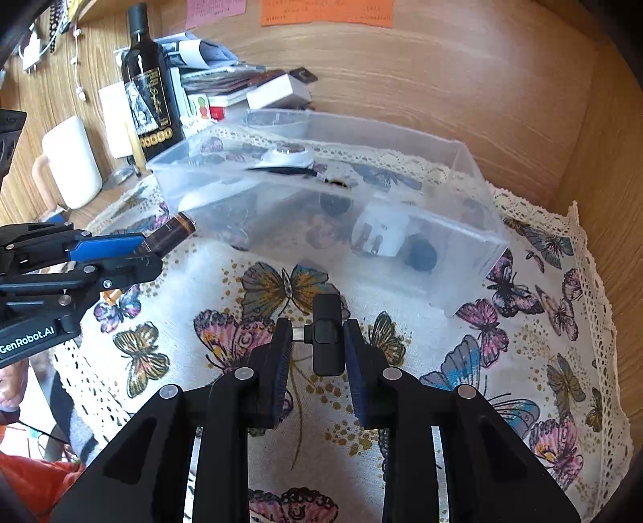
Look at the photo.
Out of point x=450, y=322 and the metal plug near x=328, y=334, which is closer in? metal plug near x=328, y=334
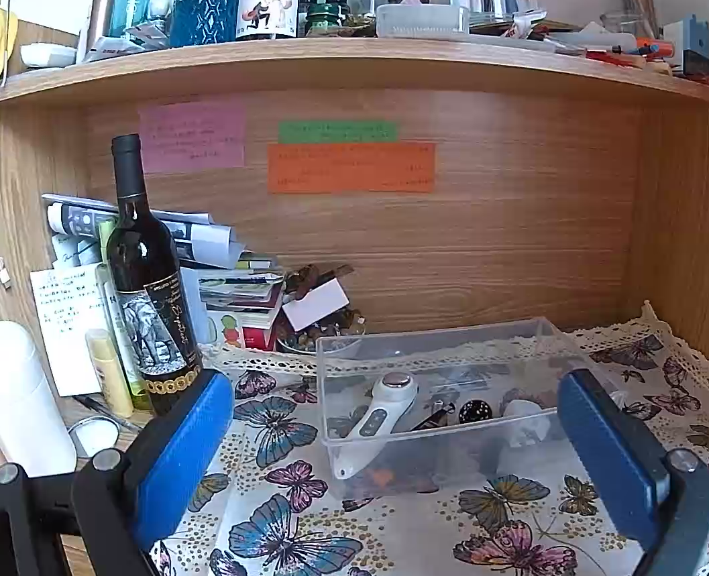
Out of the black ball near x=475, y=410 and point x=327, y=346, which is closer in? black ball near x=475, y=410
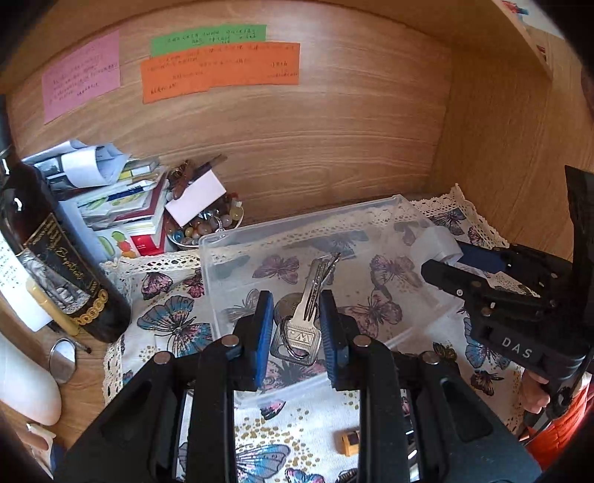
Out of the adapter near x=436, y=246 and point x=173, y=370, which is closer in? point x=173, y=370
